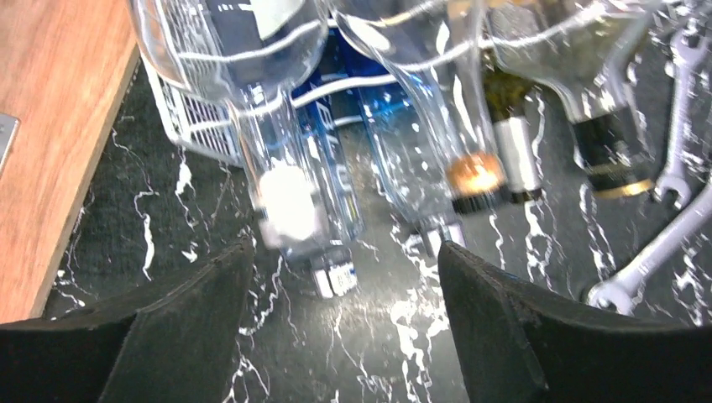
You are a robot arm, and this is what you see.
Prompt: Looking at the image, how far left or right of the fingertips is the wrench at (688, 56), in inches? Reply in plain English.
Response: With respect to the gripper tips, the lateral displacement of the wrench at (688, 56) is 13.0 in right.

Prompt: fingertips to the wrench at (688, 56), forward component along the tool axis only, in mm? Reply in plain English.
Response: Along the tool axis, the wrench at (688, 56) sits beyond the tool tip by 251 mm.

